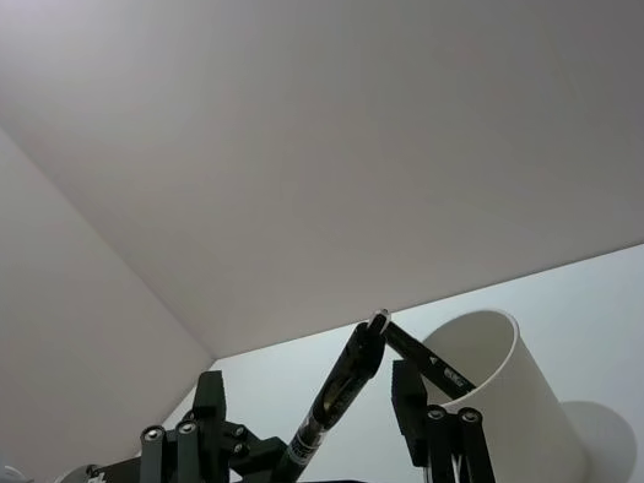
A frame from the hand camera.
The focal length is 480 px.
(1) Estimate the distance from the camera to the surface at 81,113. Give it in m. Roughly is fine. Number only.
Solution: 0.75
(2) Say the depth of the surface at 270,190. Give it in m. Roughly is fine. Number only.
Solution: 0.66
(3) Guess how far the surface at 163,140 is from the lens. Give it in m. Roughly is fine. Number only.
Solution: 0.70
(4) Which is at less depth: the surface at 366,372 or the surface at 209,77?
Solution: surface at 366,372
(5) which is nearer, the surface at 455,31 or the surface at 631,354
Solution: surface at 631,354
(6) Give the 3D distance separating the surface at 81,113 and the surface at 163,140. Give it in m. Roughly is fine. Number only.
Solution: 0.17
